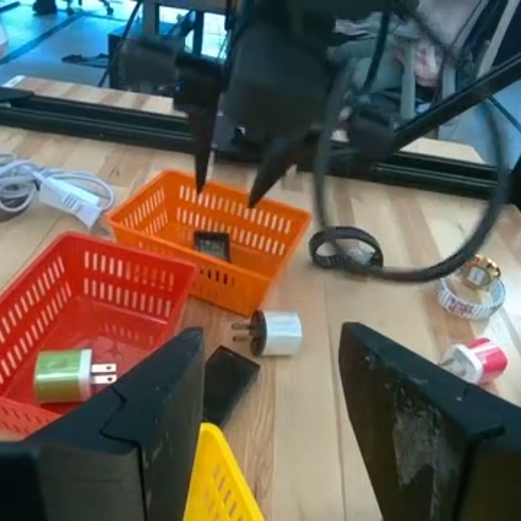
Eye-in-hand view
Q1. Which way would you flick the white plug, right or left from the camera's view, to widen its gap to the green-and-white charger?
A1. Right

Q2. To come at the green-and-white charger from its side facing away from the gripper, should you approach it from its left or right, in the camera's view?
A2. Left

